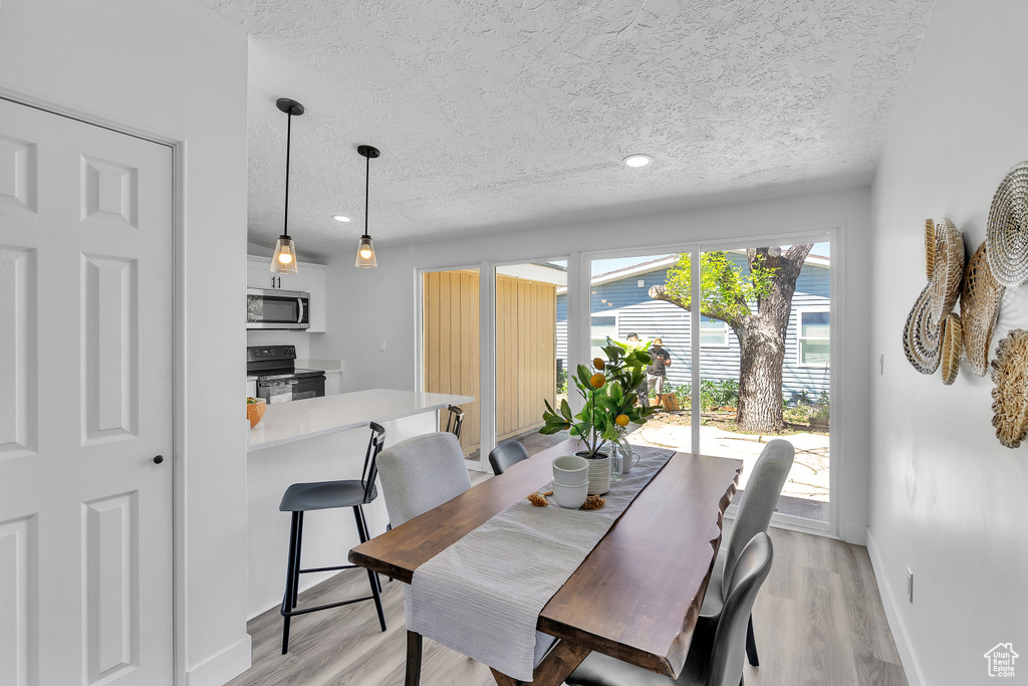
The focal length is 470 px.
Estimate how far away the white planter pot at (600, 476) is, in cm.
170.3
